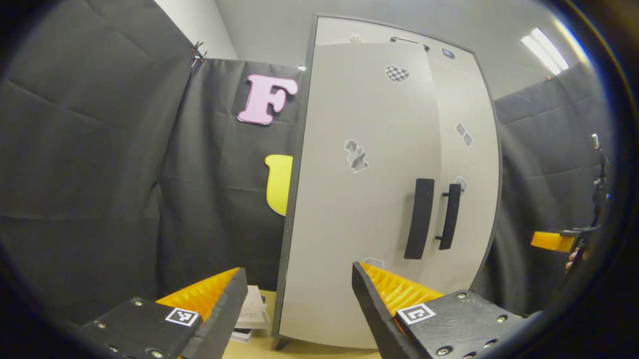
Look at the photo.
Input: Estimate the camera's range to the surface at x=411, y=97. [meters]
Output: Somewhere near 0.376 meters.
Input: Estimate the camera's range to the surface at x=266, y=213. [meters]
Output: Somewhere near 1.003 meters.
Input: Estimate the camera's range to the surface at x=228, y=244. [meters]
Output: Somewhere near 0.917 meters.
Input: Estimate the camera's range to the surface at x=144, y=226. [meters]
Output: Somewhere near 0.676 meters.
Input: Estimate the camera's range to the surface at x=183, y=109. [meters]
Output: Somewhere near 0.888 meters.
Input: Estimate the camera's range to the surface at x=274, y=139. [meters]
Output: Somewhere near 1.067 meters.
